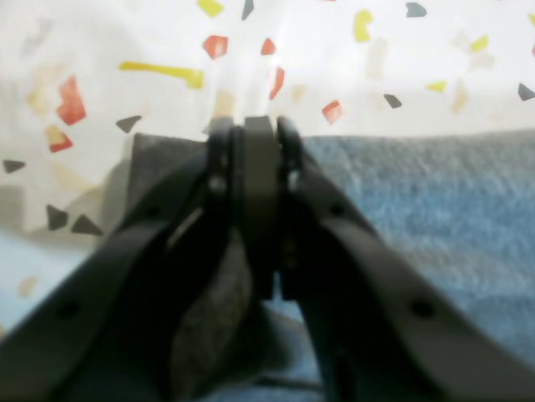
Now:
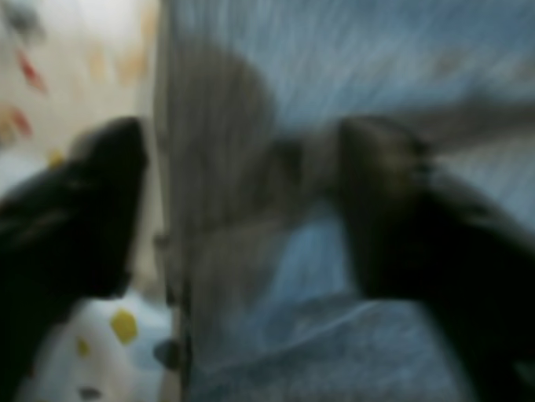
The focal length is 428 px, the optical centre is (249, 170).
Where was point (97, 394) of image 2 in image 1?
out of view
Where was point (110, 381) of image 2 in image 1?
out of view
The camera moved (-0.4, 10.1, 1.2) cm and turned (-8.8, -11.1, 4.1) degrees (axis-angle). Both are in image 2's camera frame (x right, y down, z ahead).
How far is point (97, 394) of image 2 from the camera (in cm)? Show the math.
Match in image 1: out of view, so can't triangulate
Depth ≈ 18.3 cm
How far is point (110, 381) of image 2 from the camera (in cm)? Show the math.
Match in image 1: out of view, so can't triangulate
Depth ≈ 18.2 cm
